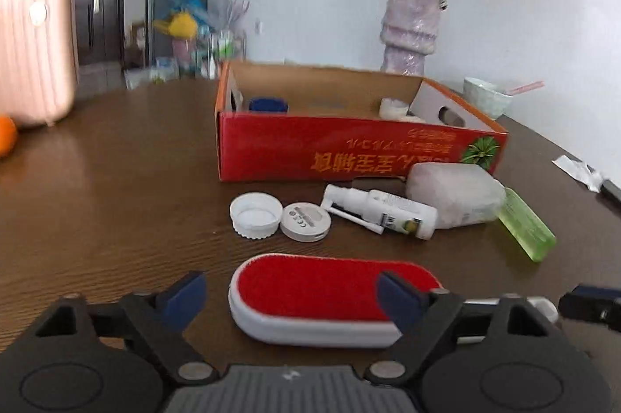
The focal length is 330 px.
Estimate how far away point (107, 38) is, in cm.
361.7
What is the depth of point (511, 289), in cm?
22.2
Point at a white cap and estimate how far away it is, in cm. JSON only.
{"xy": [256, 216], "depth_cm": 25.2}
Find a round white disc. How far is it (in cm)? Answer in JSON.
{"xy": [306, 221], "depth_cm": 26.0}
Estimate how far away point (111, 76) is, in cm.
339.8
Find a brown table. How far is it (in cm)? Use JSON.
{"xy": [97, 209], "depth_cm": 25.9}
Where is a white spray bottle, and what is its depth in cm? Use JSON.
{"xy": [387, 211], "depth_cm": 26.1}
